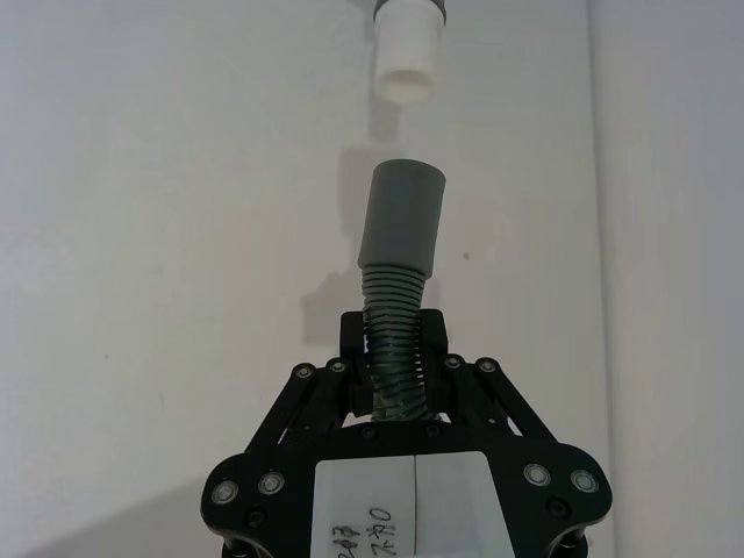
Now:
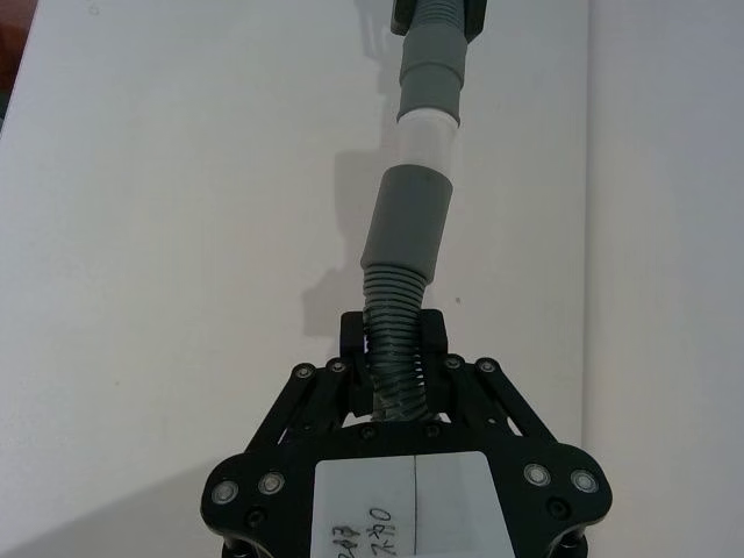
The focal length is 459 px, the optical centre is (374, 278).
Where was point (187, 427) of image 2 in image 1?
[188, 398]
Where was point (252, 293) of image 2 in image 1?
[245, 254]
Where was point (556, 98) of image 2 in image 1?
[552, 27]
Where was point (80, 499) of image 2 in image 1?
[81, 480]
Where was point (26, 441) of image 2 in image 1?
[17, 423]
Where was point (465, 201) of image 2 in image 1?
[464, 143]
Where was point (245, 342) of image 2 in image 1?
[242, 305]
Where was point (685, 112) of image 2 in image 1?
[695, 25]
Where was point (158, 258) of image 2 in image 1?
[141, 224]
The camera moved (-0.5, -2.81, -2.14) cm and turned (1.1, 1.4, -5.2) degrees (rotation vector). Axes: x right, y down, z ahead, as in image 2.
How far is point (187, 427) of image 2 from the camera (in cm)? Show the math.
Same point in image 1: (188, 398)
Lens distortion: small
With the camera's turn undone = (188, 398) rotated by (-1.1, -1.4, 5.2) degrees = (163, 391)
Parallax in y = 391 - 427 = -36 px
Pixels from centre = 391 - 278 = 113 px
Depth = (focal length * move down - pixels from centre * move ahead) / parallax = (459 * (-2.81) - 113 * (-2.14)) / (-36) = (-1289.79 - (-241.82)) / (-36) = -1047.97 / (-36) = 29.1 cm
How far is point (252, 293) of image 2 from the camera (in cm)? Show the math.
Same point in image 1: (245, 254)
Lens distortion: small
With the camera's turn undone = (245, 254) rotated by (-1.1, -1.4, 5.2) degrees = (235, 251)
Parallax in y = 251 - 293 = -42 px
Pixels from centre = 251 - 278 = -27 px
Depth = (focal length * move down - pixels from centre * move ahead) / parallax = (459 * (-2.81) - (-27) * (-2.14)) / (-42) = (-1289.79 - 57.78) / (-42) = -1347.57 / (-42) = 32.1 cm
